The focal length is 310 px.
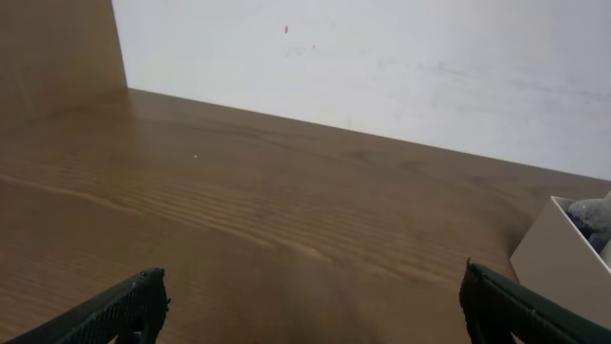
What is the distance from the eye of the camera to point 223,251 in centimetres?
31.8

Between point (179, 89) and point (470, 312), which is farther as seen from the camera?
point (179, 89)

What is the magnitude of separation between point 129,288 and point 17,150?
0.51 m

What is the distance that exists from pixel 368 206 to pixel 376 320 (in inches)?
6.53

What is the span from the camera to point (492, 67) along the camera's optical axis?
51.1 cm

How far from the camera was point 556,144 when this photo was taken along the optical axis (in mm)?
549

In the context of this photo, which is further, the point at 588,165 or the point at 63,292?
the point at 588,165

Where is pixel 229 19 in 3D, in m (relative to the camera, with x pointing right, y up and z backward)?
(-0.146, 0.283, -0.569)

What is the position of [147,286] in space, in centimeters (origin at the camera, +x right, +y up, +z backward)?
(-4.4, -3.1, -8.4)

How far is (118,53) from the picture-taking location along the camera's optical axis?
0.65 meters

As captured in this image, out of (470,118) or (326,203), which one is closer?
(326,203)

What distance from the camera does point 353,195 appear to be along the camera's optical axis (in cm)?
43.0

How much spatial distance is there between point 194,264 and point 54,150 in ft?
1.03

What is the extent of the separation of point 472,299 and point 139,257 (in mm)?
302

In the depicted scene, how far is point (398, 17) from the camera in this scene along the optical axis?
50.7 cm

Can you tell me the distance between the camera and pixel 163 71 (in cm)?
65.0

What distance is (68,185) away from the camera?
379mm
